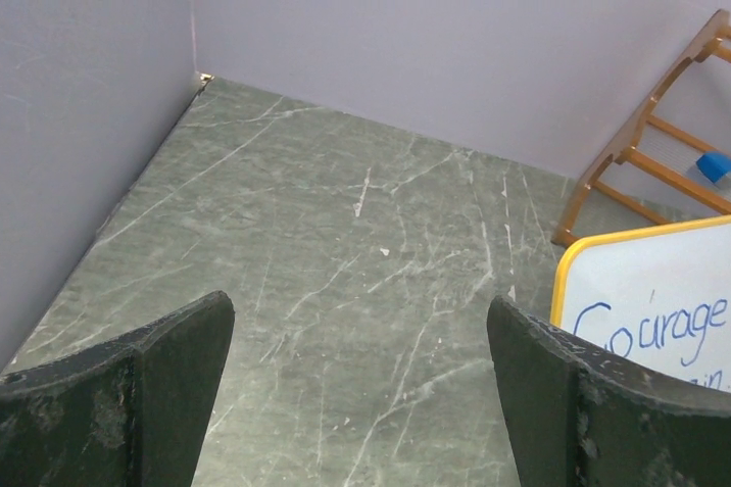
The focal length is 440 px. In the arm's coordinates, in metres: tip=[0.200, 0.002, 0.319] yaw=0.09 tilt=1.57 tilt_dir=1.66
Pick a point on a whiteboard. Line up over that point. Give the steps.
Whiteboard: pixel (680, 293)
Going straight down, the gripper lands at: (281, 485)
Offset right in the image ≈ 0.295 m
Offset up in the image ≈ 0.122 m
Image right, in the arm's axes = (cos(yaw), sin(yaw)) = (cos(0.09), sin(0.09)) = (0.996, 0.090)
Image up, in the arm's axes = (-sin(yaw), cos(yaw)) = (-0.090, 0.996)
Move = offset right × image right + offset up × image up = 0.295 × (0.996, 0.090) + 0.122 × (-0.090, 0.996) = (0.283, 0.148) m
Goal = tip + move = (0.200, 0.002) + (0.283, 0.148) = (0.483, 0.150) m
Distance to move = √(0.283² + 0.148²) = 0.319 m
Already lined up (within 0.02 m)? 0.319 ≥ 0.02, so no
